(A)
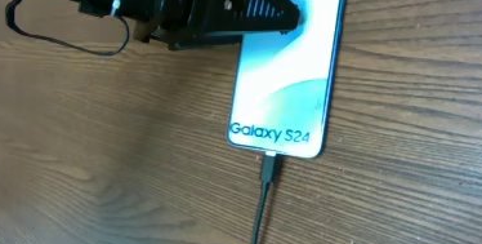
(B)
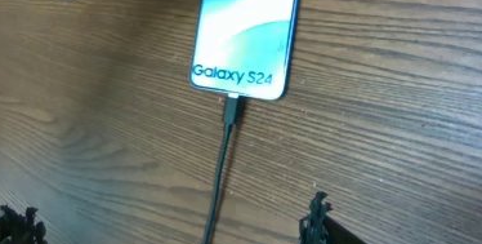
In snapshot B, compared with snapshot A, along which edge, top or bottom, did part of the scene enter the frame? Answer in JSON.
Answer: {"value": "bottom"}
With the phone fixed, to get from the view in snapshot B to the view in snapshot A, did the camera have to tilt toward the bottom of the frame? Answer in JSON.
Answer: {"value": "no"}
